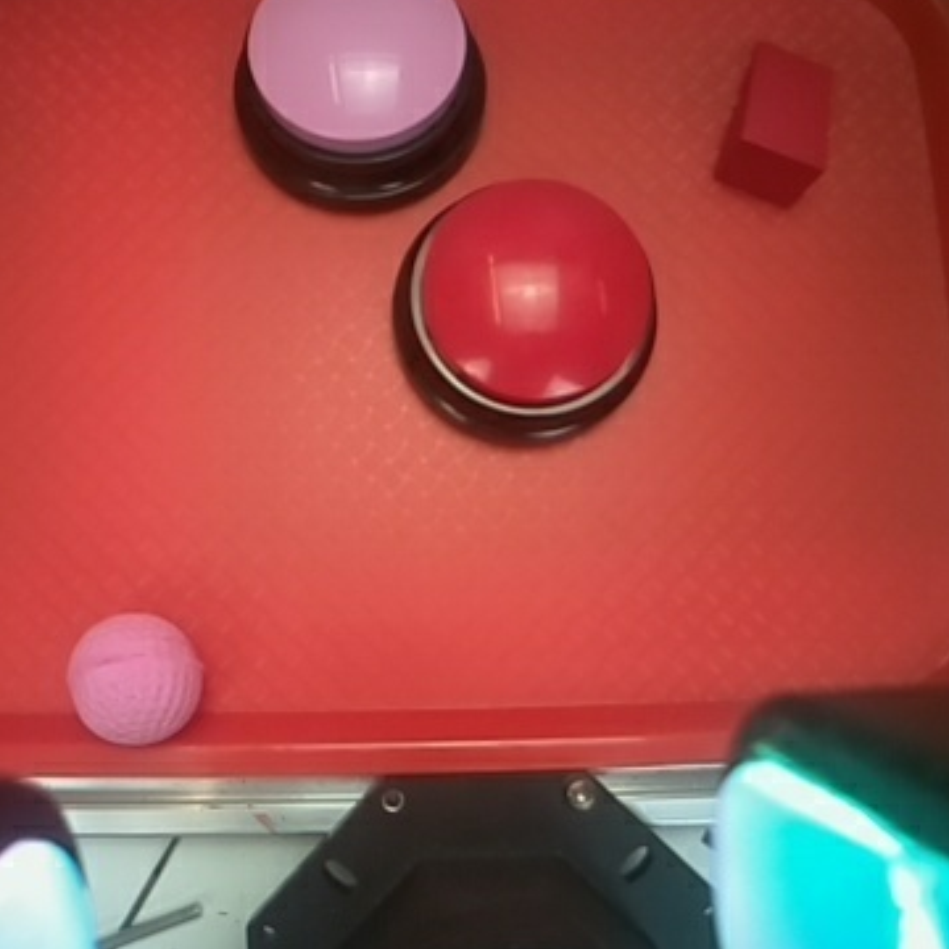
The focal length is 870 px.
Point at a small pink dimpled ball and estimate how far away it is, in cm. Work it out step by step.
Position in the image: (135, 676)
Endpoints: (67, 681), (201, 681)
Span in the image = 201 - 67 = 134 px
Actual span ~ 4.1 cm
Distance = focal length * actual span / span in the image = 870 * 4.1 / 134 = 26.6 cm
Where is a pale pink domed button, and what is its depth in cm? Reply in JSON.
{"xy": [359, 48], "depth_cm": 28.6}
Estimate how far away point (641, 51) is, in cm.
31.8
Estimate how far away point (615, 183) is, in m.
0.314
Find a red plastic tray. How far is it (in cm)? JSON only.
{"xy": [88, 351], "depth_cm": 30.8}
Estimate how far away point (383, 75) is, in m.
0.286
